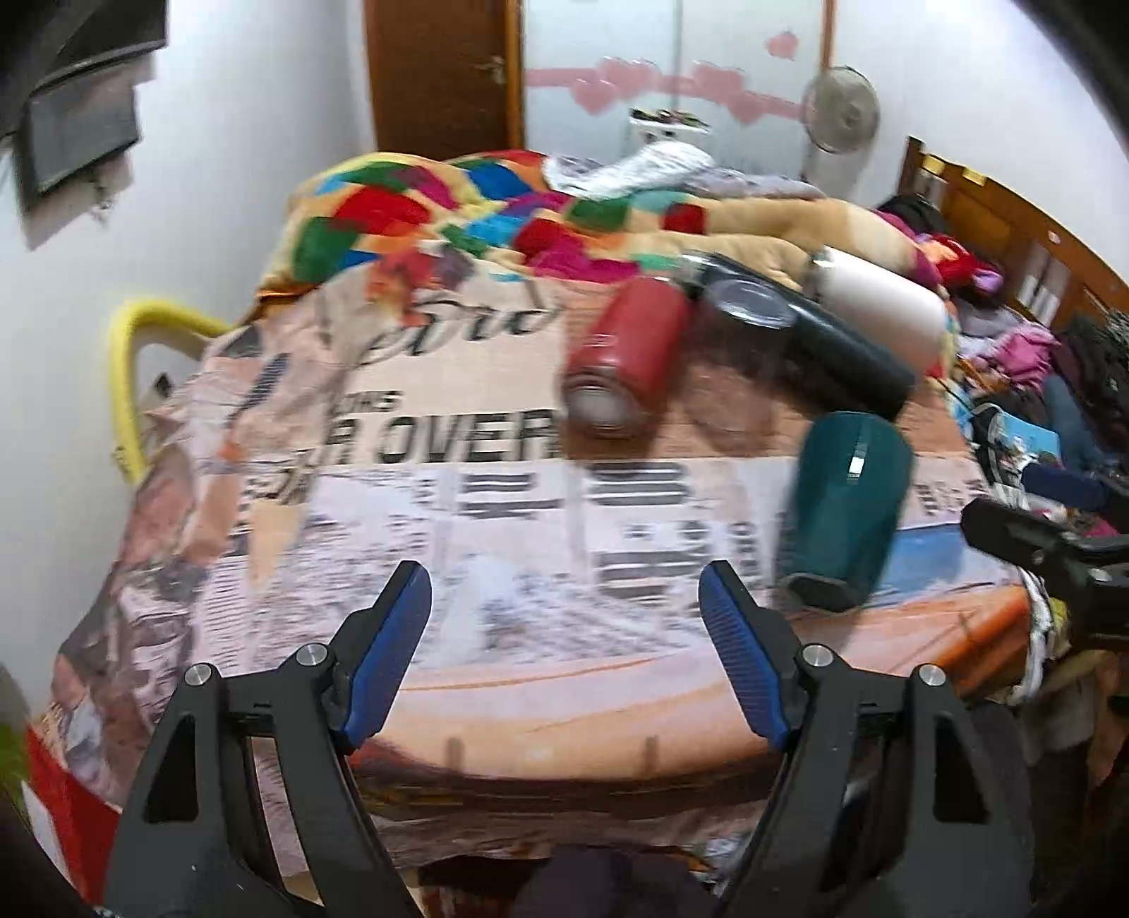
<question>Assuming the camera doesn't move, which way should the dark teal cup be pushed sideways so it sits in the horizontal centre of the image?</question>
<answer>left</answer>
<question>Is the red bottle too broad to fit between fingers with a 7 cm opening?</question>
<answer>No</answer>
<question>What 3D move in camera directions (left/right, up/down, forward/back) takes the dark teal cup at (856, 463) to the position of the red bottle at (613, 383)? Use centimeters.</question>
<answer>left: 11.2, then up: 4.1, then forward: 5.4</answer>
